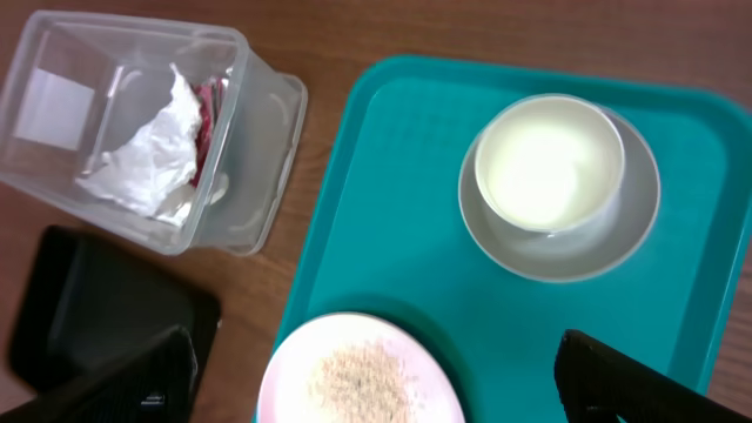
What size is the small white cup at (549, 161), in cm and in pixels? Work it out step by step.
Actual span: about 7.8 cm
Edge pixels: (549, 94), (549, 233)
Span in pixels = 233 - 94 = 139 px
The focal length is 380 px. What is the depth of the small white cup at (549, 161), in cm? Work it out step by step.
Distance from the camera = focal length * actual span / span in pixels = 380 * 7.8 / 139 = 21.3 cm
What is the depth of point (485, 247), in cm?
26.3
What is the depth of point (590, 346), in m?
0.081
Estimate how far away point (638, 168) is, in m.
0.234
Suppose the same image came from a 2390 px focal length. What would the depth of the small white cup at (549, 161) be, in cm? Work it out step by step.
Distance from the camera = focal length * actual span / span in pixels = 2390 * 7.8 / 139 = 134.1 cm
